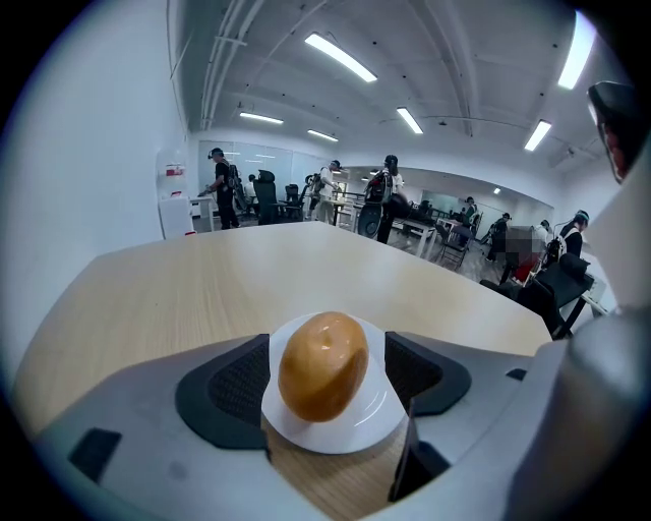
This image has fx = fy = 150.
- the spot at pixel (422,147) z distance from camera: 3.23 metres
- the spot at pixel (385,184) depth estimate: 1.53 metres
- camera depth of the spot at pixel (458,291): 0.29 metres
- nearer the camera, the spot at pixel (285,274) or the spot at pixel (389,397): the spot at pixel (389,397)
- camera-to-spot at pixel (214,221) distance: 3.37 metres
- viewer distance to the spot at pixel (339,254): 0.42 metres
